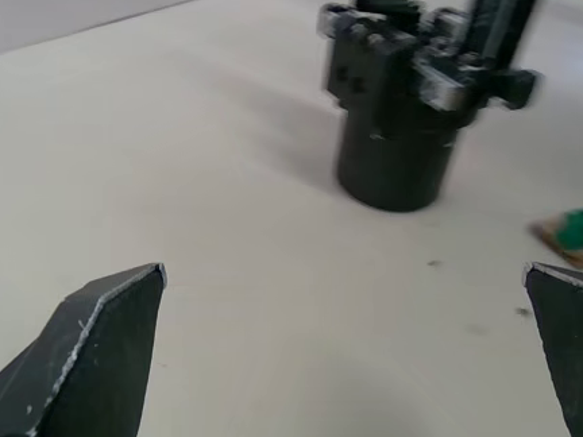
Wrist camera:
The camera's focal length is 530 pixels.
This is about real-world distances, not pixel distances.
The segment joining point (520, 103) and point (448, 128) has a length of 27 millimetres.
Of the two, point (105, 314) and point (448, 128), the farther is point (448, 128).
Of point (138, 292) and point (477, 65), the more distant from the viewpoint is point (477, 65).
The distance of point (477, 65) from point (105, 314) is about 151 millimetres.
